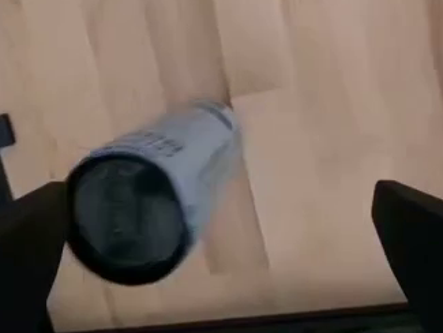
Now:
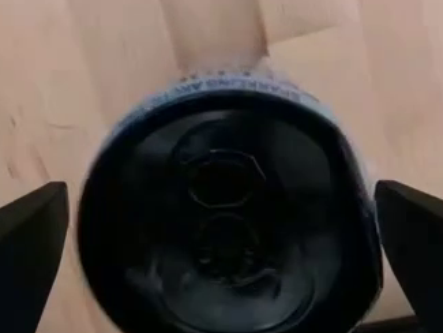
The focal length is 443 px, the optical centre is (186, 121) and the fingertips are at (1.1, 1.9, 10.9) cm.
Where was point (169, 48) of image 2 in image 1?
[163, 98]
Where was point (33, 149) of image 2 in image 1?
[67, 163]
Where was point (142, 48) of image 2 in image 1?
[144, 97]
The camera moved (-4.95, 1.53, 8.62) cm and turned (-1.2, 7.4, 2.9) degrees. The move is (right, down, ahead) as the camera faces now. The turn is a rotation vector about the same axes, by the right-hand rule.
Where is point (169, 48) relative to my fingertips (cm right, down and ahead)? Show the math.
Same point in image 1: (163, 98)
Lens distortion: small
With the camera's turn undone = (163, 98) rotated by (1.2, -7.4, -2.9) degrees = (103, 91)
Shift in x = 103 − 169 = -66 px
Pixels from centre = 103 − 186 = -83 px
Depth = (focal length × move right − pixels from centre × move ahead) / shift = (443 × (-4.95) − (-83) × 8.62) / (-66) = (-2192.85 − (-715.46)) / (-66) = -1477.39 / (-66) = 22.4 cm
Right of the camera = (x − centre x) × depth / focal length = (169 − 186) × 22.4 / 443 = -0.9 cm
Down from the camera = (y − centre y) × depth / focal length = (48 − 121) × 22.4 / 443 = -3.7 cm
Offset = (right, down, depth) − fingertips = (-0.9, -3.7, 22.4) − (1.1, 1.9, 10.9) = (-2.0, -5.6, 11.5) cm
Would closing now pinch that exact spot? no
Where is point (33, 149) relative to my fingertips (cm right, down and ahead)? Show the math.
Same point in image 1: (67, 163)
Lens distortion: small
With the camera's turn undone = (67, 163) rotated by (1.2, -7.4, -2.9) degrees = (6, 163)
Shift in x = 6 − 33 = -27 px
Pixels from centre = 6 − 186 = -180 px
Depth = (focal length × move right − pixels from centre × move ahead) / shift = (443 × (-4.95) − (-180) × 8.62) / (-27) = (-2192.85 − (-1551.6)) / (-27) = -641.25 / (-27) = 23.8 cm
Right of the camera = (x − centre x) × depth / focal length = (33 − 186) × 23.8 / 443 = -8.2 cm
Down from the camera = (y − centre y) × depth / focal length = (149 − 121) × 23.8 / 443 = 1.5 cm
Offset = (right, down, depth) − fingertips = (-8.2, 1.5, 23.8) − (1.1, 1.9, 10.9) = (-9.3, -0.4, 12.9) cm
Would closing now pinch that exact spot? no
